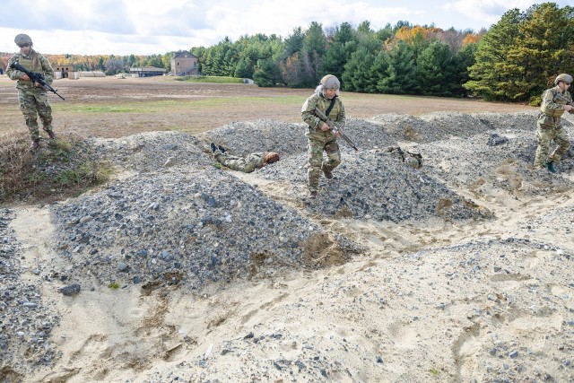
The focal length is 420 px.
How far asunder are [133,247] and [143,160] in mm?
4985

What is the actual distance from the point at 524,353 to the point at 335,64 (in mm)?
46929

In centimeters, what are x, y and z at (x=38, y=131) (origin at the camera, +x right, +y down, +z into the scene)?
(-577, -139, 971)

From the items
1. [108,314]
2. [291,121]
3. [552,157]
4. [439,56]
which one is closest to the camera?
[108,314]

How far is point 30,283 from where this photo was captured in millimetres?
5574

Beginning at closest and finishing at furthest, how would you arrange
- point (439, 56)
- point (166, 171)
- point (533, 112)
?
point (166, 171)
point (533, 112)
point (439, 56)

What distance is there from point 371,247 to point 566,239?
3046 mm

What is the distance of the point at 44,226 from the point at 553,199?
10577 millimetres

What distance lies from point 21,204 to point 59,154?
6.73ft

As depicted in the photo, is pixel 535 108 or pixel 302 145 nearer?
pixel 302 145

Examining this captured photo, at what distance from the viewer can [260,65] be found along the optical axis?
171 ft

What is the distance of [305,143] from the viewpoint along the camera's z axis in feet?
46.3

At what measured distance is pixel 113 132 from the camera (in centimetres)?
1496

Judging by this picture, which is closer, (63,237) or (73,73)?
(63,237)

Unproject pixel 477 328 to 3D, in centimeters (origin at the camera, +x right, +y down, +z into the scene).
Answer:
(203, 146, 446)

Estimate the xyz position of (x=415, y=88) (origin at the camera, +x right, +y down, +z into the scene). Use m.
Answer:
(13.11, -10.51, 42.69)

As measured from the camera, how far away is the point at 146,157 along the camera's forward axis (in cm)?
1088

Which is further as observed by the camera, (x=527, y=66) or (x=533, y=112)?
(x=527, y=66)

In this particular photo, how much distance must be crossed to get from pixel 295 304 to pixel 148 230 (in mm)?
2734

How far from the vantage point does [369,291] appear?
16.9 feet

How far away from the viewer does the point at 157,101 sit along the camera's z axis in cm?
2881

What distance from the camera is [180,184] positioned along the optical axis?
7633 mm

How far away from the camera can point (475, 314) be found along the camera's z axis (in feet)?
15.2
